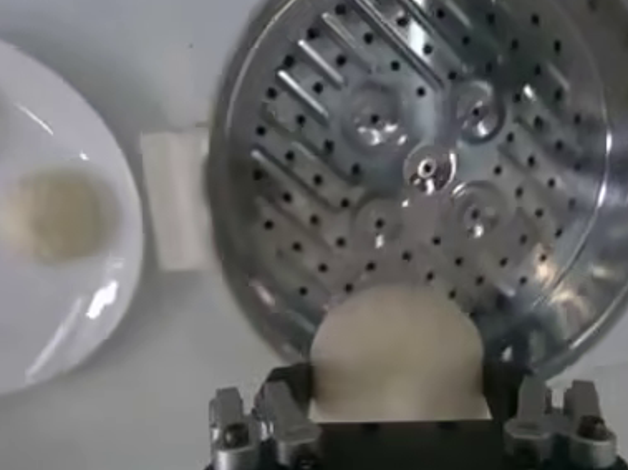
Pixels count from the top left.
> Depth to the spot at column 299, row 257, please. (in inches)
I'd estimate 15.5 inches.
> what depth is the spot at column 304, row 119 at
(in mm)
The depth is 372 millimetres.
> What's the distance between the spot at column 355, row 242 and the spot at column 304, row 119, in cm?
~9.2 centimetres
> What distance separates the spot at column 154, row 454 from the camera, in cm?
The depth is 58.4 centimetres.
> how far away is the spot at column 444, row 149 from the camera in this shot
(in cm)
38.3 centimetres.
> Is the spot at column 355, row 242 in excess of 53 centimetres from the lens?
No.
